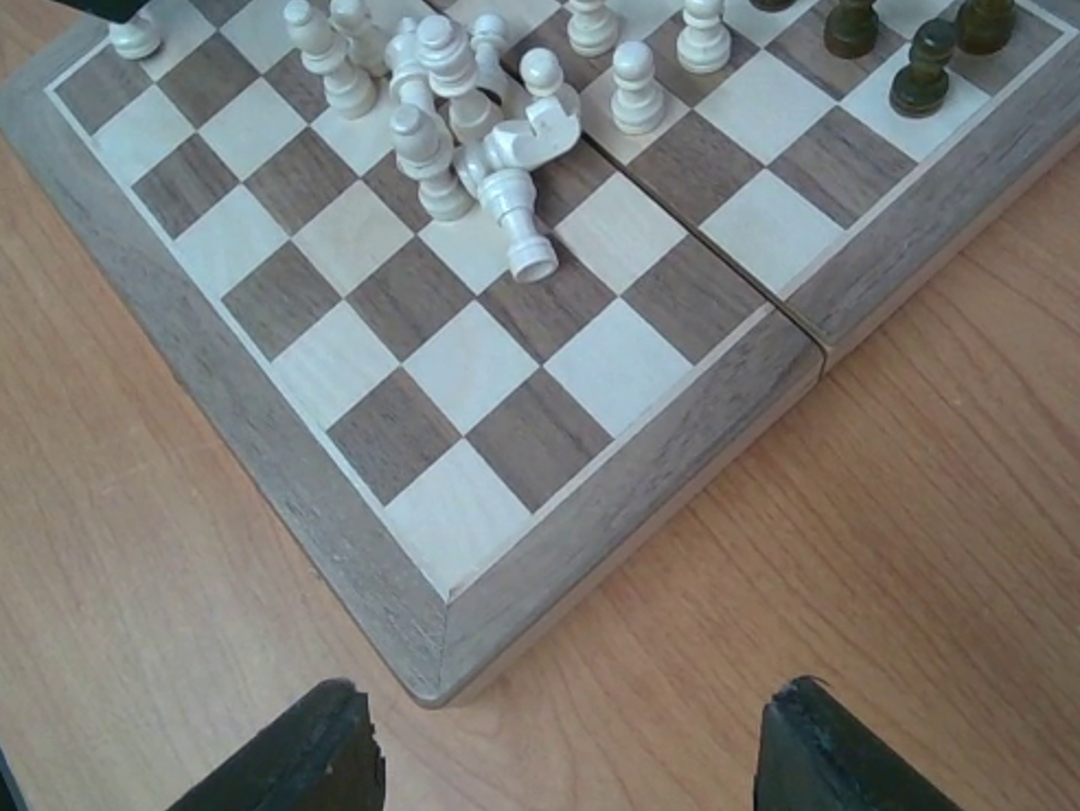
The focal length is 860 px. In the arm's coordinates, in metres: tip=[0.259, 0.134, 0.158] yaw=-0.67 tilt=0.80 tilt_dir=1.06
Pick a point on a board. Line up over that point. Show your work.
Board: at (463, 435)
Going straight down, the gripper lands at: (654, 725)
Offset right in the picture ~ -0.050 m
Offset up in the picture ~ 0.076 m
Picture right, in the arm's axes = (cos(yaw), sin(yaw)) = (cos(-0.67), sin(-0.67)) = (0.784, -0.621)
Picture up, in the arm's axes = (-sin(yaw), cos(yaw)) = (0.621, 0.784)
Move = offset right * picture right + offset up * picture up = -0.050 * (0.784, -0.621) + 0.076 * (0.621, 0.784) = (0.008, 0.091) m
New position = tip + move = (0.259, 0.134) + (0.008, 0.091) = (0.267, 0.225) m
Distance to move = sqrt(0.008**2 + 0.091**2) = 0.091 m
Lined up to begin with (within 0.02 m)? 0.091 >= 0.02, so no
